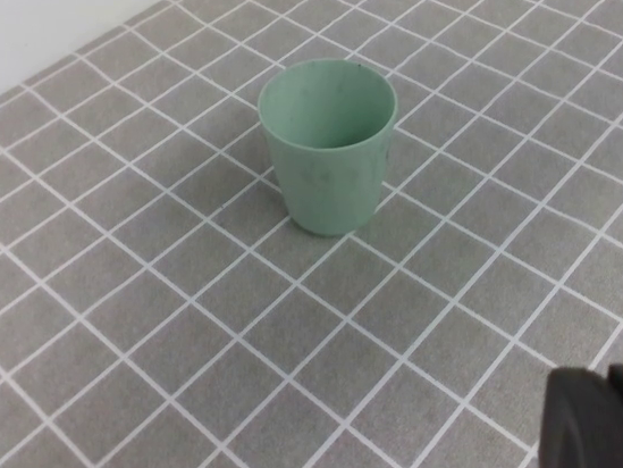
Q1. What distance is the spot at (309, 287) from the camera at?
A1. 43.9 cm

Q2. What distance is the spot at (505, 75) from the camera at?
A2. 58.0 cm

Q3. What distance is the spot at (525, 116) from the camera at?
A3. 54.3 cm

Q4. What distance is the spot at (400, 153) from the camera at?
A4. 52.0 cm

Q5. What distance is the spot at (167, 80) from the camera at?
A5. 59.7 cm

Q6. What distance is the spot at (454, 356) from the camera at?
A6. 40.0 cm

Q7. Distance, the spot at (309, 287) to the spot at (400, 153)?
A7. 14.3 cm

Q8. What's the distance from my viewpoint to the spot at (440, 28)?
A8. 63.1 cm

